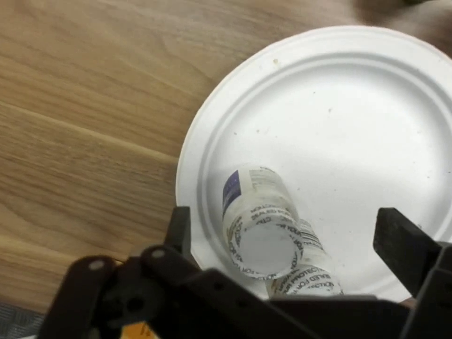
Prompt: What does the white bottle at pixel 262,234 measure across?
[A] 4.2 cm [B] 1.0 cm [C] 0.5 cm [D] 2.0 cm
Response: A

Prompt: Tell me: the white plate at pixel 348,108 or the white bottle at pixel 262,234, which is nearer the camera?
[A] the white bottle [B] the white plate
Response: A

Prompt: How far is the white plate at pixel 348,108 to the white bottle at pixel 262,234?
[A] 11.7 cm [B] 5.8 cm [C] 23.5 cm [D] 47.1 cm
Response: A

